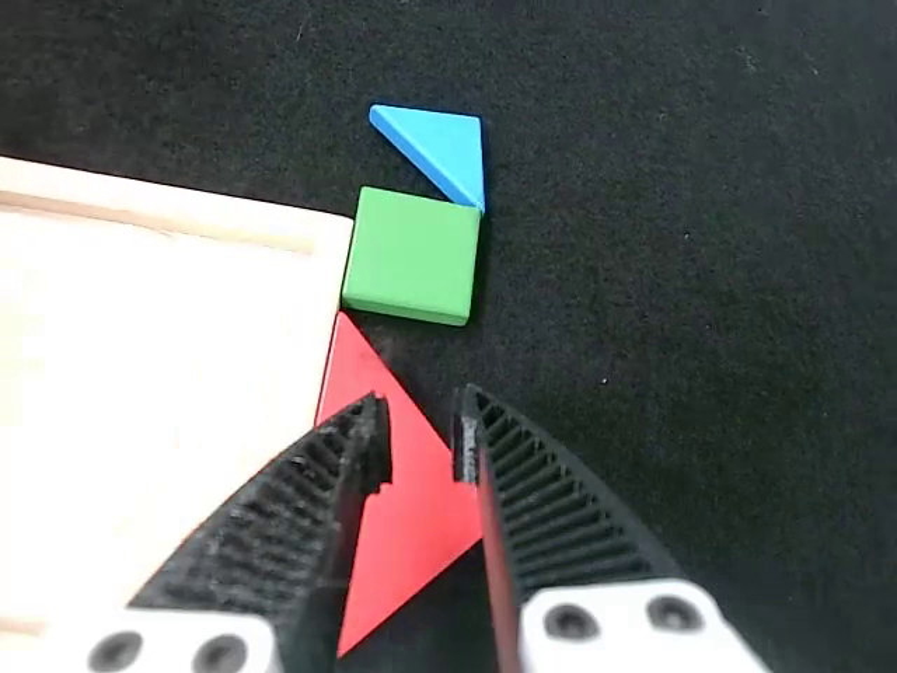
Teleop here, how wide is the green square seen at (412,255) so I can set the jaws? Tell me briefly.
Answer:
The green square seen at (412,255) is roughly 1.4 inches across.
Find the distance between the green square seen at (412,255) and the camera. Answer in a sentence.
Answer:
In camera coordinates, the green square seen at (412,255) has a depth of 7.0 inches.
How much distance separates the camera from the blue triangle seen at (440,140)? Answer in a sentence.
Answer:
In this image, the depth of the blue triangle seen at (440,140) is roughly 7.6 inches.
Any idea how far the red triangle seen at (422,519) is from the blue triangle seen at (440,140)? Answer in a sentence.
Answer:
The estimated distance from the blue triangle seen at (440,140) to the red triangle seen at (422,519) is 4.3 inches.
